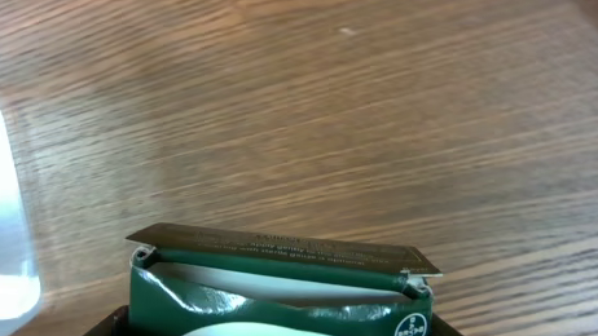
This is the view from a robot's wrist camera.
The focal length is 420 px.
<question>Please determine how far apart the spot at pixel (559, 147) and the spot at pixel (62, 87) are. Measure in cm.</question>
<answer>Somewhere around 21.1 centimeters.</answer>
<question>Estimate the camera's range to the spot at pixel (576, 3). Measure in cm.</question>
<answer>It's roughly 16.2 centimeters from the lens.</answer>
<question>How far away from the viewer does the spot at pixel (300, 229) sit (cm)?</question>
<answer>18.0 centimeters, roughly.</answer>
<question>How far is it from the spot at pixel (443, 116) over to the spot at pixel (576, 3) (cm)?</question>
<answer>~6.4 centimeters</answer>
